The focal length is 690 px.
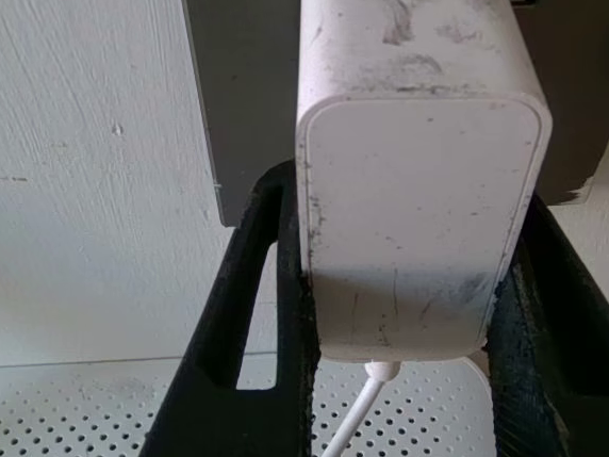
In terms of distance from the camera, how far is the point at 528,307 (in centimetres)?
9.2

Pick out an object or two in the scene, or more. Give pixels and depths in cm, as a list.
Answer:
- adapter [417, 140]: 8.4 cm

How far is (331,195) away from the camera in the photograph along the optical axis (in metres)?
0.092

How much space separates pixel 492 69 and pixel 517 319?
0.034m

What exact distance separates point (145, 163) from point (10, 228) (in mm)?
45

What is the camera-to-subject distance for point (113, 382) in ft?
0.745

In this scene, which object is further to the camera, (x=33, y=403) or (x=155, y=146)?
(x=33, y=403)

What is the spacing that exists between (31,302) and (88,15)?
0.103 meters

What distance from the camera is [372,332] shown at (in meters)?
0.114

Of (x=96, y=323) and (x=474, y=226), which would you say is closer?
(x=474, y=226)

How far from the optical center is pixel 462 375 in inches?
8.72

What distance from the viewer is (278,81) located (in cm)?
14.0

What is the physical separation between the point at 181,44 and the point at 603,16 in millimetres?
85

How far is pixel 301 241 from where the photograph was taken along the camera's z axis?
0.324 feet

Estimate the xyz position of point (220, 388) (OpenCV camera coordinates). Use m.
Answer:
(-0.010, 0.019, 0.082)

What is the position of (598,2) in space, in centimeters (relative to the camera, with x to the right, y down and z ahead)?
(5.6, -4.3, 12.9)

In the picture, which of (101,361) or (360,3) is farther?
(101,361)

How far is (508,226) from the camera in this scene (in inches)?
3.73
